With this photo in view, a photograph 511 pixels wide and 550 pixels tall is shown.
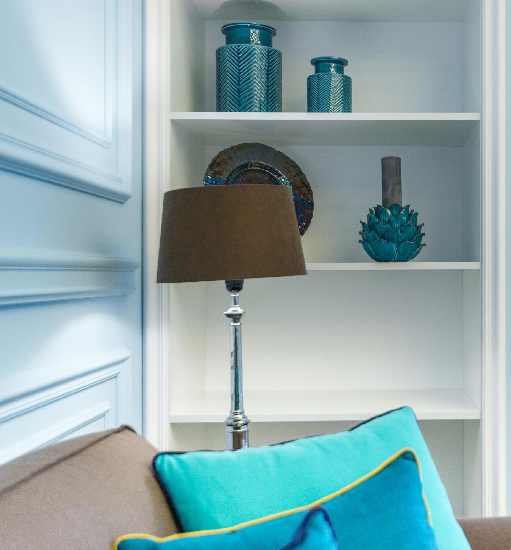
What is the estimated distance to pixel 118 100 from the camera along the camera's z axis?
134 centimetres

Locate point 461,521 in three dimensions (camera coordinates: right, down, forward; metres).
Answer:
(0.35, 0.42, 0.90)

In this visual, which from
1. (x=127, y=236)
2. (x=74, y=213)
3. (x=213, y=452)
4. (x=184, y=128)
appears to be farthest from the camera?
(x=184, y=128)

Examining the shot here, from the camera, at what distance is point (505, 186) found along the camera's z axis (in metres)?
1.55

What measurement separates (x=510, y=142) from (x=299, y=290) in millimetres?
855

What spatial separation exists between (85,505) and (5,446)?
37 cm

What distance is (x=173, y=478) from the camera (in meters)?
0.66

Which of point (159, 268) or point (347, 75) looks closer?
point (159, 268)

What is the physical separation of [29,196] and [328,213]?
1221 mm

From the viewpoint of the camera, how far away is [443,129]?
1.71 metres

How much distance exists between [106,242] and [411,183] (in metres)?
1.18

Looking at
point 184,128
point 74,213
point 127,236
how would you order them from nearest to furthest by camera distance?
point 74,213 < point 127,236 < point 184,128

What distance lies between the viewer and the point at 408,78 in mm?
1940

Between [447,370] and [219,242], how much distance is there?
123 centimetres

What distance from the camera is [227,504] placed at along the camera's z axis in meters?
0.64

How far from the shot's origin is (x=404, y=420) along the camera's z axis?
0.82 meters

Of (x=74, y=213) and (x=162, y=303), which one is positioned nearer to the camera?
(x=74, y=213)

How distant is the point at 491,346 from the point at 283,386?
0.75m

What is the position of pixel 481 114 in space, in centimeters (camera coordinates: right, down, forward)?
(68, -48, 159)

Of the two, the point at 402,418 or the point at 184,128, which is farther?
the point at 184,128

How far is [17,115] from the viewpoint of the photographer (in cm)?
89

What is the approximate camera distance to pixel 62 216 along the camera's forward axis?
1058 mm

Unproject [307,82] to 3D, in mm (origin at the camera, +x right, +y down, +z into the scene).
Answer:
(170, -631, 1736)
